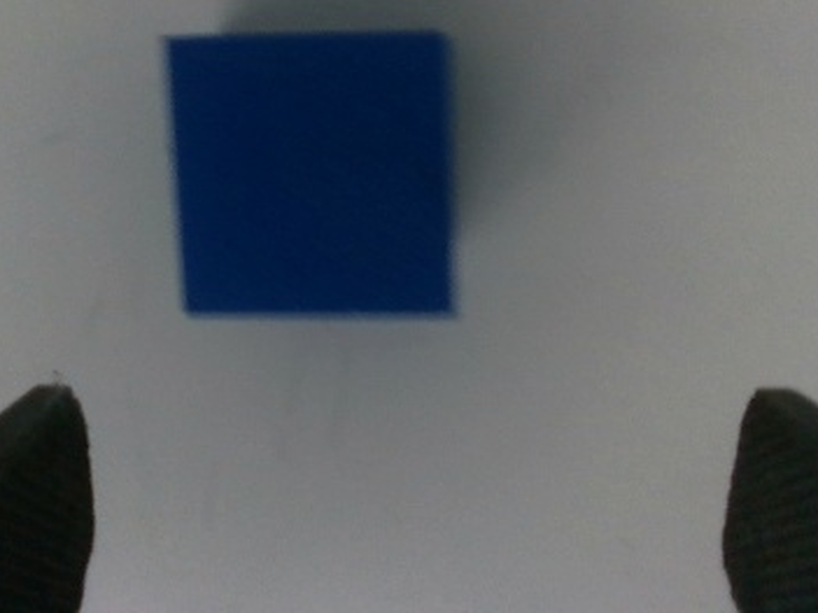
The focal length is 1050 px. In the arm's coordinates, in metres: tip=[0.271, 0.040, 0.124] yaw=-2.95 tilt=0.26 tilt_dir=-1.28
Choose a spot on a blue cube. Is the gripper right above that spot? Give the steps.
Blue cube: pixel (311, 110)
Going straight down, the gripper lands at: (389, 294)
Offset right in the image ≈ -0.014 m
Offset up in the image ≈ 0.041 m
Image right, in the arm's axes = (cos(yaw), sin(yaw)) = (cos(-2.95), sin(-2.95)) = (-0.982, -0.190)
Image up, in the arm's axes = (-sin(yaw), cos(yaw)) = (0.190, -0.982)
Move = offset right · image right + offset up · image up = -0.014 · (-0.982, -0.190) + 0.041 · (0.190, -0.982) = (0.022, -0.038) m
New position = tip + move = (0.271, 0.040) + (0.022, -0.038) = (0.293, 0.002) m
Distance to move = √(0.022² + (-0.038)²) = 0.044 m
Lined up (within 0.02 m)? 0.044 ≥ 0.02, so no
